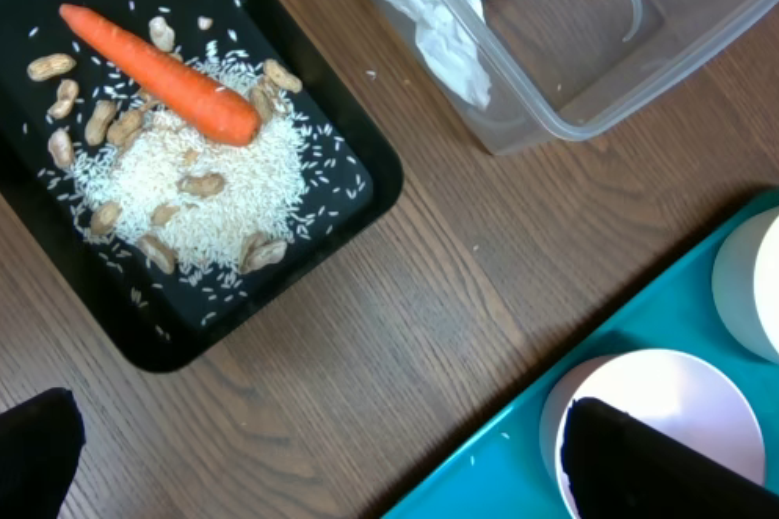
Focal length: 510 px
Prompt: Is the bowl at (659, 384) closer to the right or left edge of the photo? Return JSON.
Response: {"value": "right"}

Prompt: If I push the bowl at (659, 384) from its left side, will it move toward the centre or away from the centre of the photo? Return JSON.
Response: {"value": "away from the centre"}

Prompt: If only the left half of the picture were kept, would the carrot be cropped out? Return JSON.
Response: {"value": "no"}

